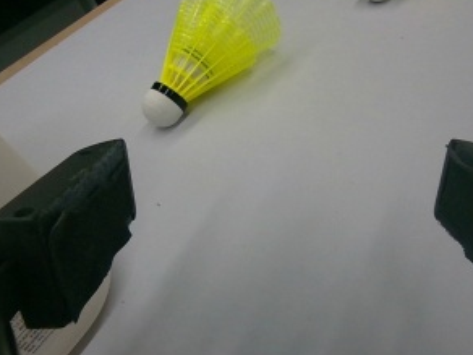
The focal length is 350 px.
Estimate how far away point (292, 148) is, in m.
0.20
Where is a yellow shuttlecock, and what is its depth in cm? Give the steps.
Position in the image: (225, 28)
Opposite edges: (176, 18), (225, 80)
Apparent size = √((225 − 176)² + (80 − 18)²) = 79 px
Real size ≈ 5.3 cm
Depth = focal length × real size ÷ apparent size = 350 × 5.3 ÷ 79 = 23.5 cm
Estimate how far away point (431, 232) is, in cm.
14.8
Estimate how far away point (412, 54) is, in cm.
23.3
